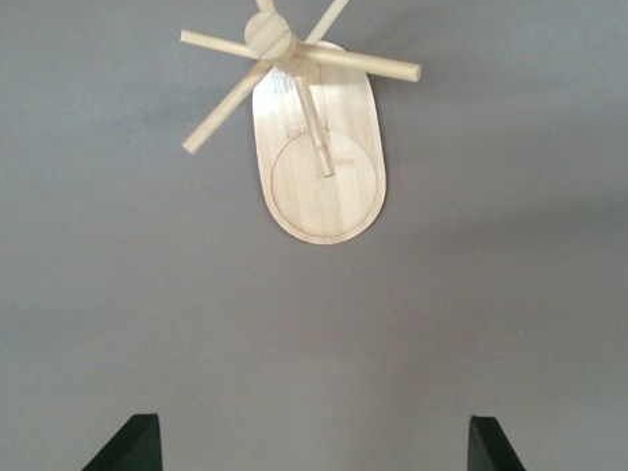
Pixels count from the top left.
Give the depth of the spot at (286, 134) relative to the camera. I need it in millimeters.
573 millimeters or so.
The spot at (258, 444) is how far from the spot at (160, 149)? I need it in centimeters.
Around 39 centimeters.
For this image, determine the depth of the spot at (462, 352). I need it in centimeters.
Depth: 63 centimeters.
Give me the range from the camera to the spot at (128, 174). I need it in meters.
0.61 meters or so.
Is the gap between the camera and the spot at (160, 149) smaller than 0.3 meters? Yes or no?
no
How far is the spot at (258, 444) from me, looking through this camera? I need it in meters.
That's 0.68 meters.
